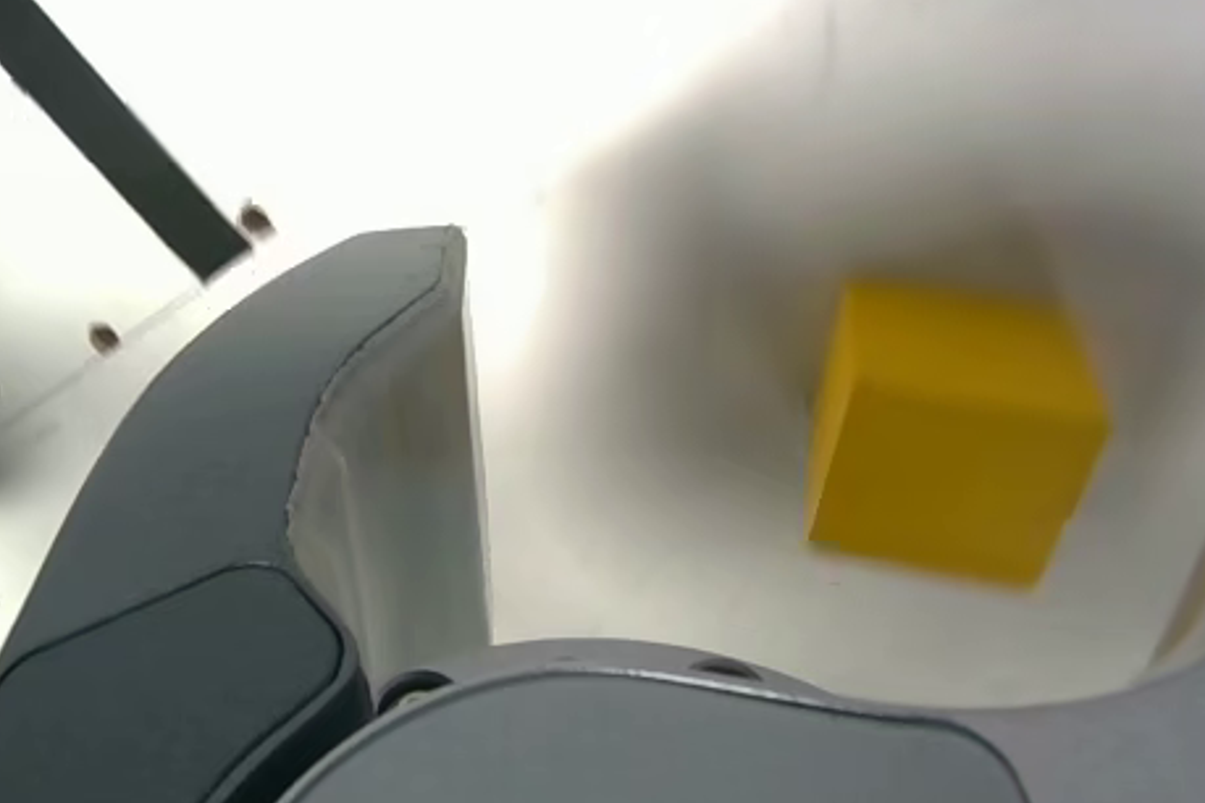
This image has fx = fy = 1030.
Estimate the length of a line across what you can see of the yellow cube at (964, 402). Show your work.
Real size: about 5.5 cm
Edges: (929, 573), (987, 296)
Size in pixels = sqrt((987 - 929)^2 + (573 - 296)^2) = 283 px
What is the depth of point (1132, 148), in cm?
17.6
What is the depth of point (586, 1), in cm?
19.0
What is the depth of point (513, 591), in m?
0.28
